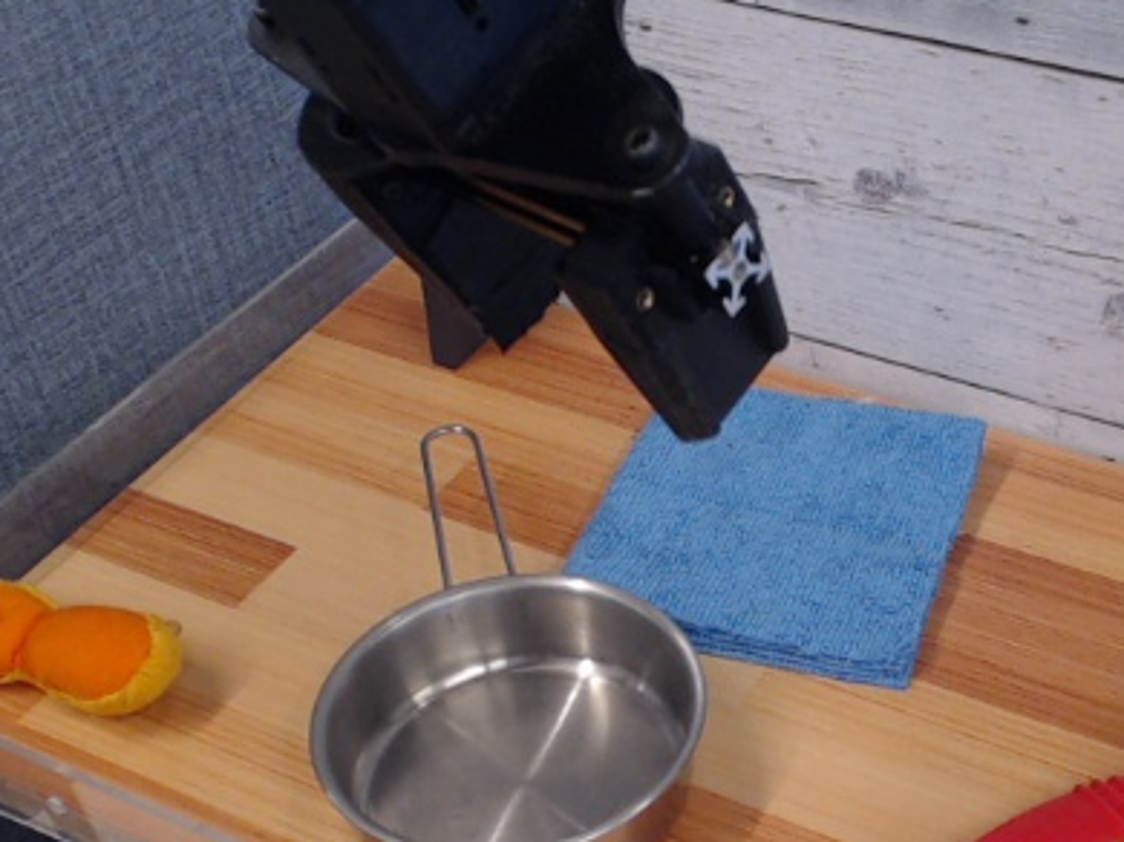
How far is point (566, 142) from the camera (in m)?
0.244
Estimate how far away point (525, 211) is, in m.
0.279
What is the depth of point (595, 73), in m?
0.249
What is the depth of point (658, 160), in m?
0.235
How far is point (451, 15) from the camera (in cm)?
24.6
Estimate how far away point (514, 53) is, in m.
0.256
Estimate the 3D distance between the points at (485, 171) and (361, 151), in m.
0.030
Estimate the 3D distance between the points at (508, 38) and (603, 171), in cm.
3.3
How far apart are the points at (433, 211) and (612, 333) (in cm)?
5.7
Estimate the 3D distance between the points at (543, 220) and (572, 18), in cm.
3.2
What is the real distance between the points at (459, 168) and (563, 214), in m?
0.025
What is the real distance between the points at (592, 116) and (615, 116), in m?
0.004
